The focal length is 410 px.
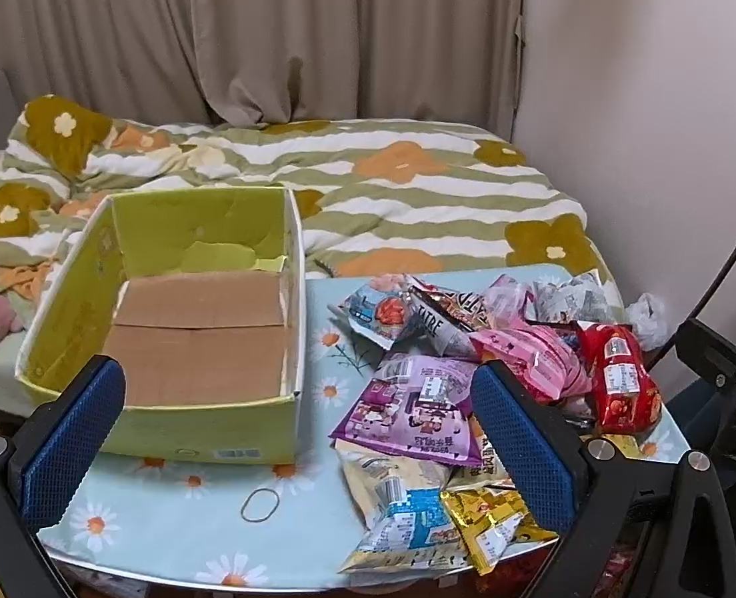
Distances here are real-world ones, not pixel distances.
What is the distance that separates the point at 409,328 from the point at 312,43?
1.225 meters

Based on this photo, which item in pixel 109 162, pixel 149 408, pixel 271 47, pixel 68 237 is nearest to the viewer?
pixel 149 408

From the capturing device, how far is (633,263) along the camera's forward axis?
1015 millimetres

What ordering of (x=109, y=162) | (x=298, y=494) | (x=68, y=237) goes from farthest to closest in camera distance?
(x=109, y=162), (x=68, y=237), (x=298, y=494)

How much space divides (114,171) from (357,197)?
0.731m

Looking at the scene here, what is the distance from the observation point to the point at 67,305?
34.1cm

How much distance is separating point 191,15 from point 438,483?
1.422 meters

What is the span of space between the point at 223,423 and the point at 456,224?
0.829 metres

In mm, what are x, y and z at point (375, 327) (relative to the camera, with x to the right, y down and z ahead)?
(9, 30, 439)

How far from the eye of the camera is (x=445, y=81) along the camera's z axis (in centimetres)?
144.4

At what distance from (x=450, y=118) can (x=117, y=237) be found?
4.743ft

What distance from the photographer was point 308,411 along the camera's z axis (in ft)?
1.373

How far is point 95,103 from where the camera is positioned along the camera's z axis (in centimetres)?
121.5

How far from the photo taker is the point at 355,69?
1.375m

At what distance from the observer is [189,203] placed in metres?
0.483

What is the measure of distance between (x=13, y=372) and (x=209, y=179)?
29.70 inches

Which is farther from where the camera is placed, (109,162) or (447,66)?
(447,66)

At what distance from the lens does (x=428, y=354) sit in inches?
16.98

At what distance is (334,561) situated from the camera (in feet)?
1.014

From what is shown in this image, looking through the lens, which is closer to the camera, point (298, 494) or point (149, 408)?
point (149, 408)

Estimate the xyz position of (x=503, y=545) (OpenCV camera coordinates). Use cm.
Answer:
(11.6, 20.0, 27.5)

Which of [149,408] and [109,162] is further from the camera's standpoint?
[109,162]

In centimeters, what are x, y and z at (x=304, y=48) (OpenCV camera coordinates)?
(-19.5, -85.8, 120.8)
